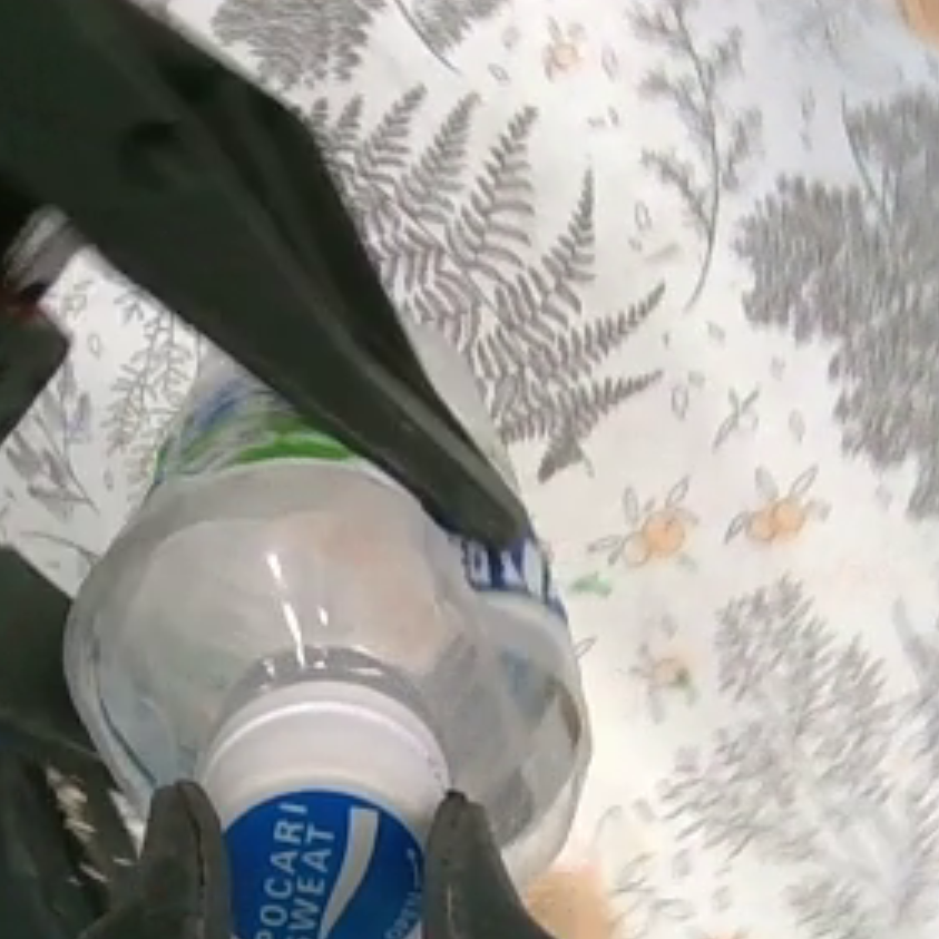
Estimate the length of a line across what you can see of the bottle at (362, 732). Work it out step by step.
Physical span ~ 7.6 cm
Edge pixels: (90, 572), (556, 847)
Span in the image = sqrt((556 - 90)**2 + (847 - 572)**2) = 541 px
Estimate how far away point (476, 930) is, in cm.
10.1
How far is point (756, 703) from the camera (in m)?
0.40
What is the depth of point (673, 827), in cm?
39.8
